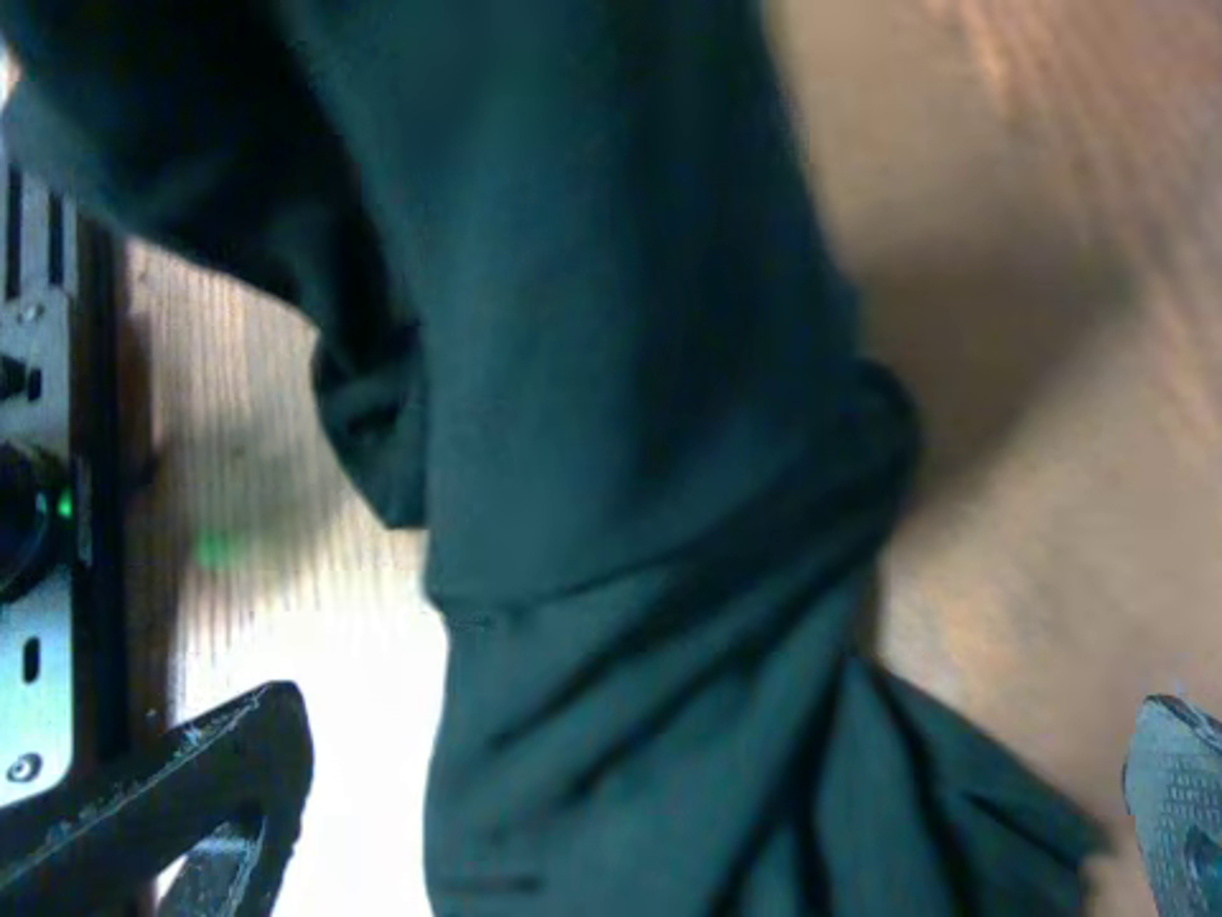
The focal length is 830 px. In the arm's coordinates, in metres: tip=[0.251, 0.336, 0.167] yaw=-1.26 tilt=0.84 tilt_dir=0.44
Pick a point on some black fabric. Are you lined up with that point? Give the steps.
Black fabric: pixel (793, 775)
Where the gripper would land if lowered vertically: (801, 789)
Offset right in the image ≈ -0.002 m
Offset up in the image ≈ 0.004 m
Image right, in the arm's axes = (cos(yaw), sin(yaw)) = (cos(-1.26), sin(-1.26)) = (0.306, -0.952)
Image up, in the arm's axes = (-sin(yaw), cos(yaw)) = (0.952, 0.306)
Move = offset right · image right + offset up · image up = -0.002 · (0.306, -0.952) + 0.004 · (0.952, 0.306) = (0.003, 0.003) m
New position = tip + move = (0.251, 0.336) + (0.003, 0.003) = (0.254, 0.339) m
Length of the move = √(0.003² + 0.003²) = 0.004 m
Lined up (within 0.02 m)? 0.004 < 0.02, so yes
